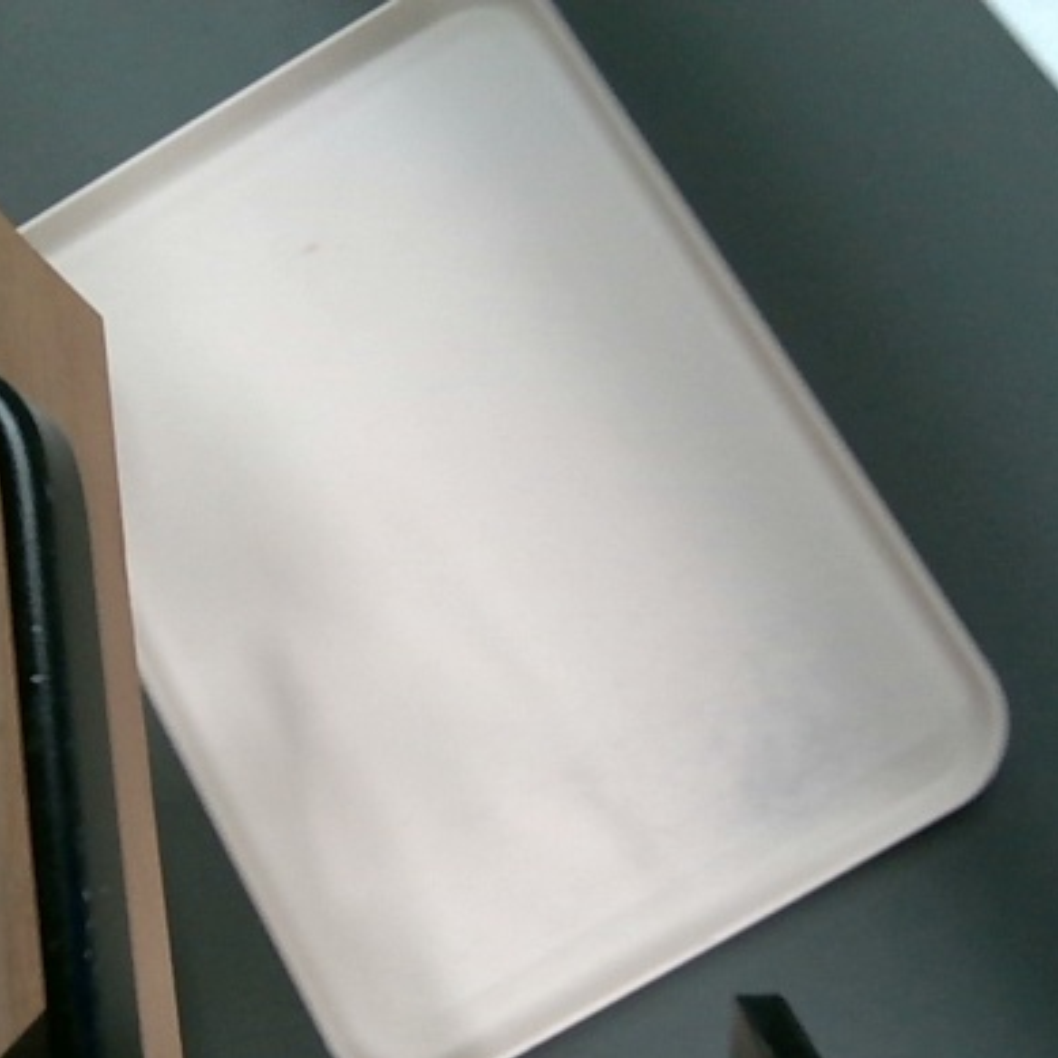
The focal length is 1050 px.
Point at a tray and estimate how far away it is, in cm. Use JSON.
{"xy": [553, 659], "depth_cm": 39.8}
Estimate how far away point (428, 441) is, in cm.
41.3
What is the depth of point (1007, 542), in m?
0.385
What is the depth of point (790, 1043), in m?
0.122
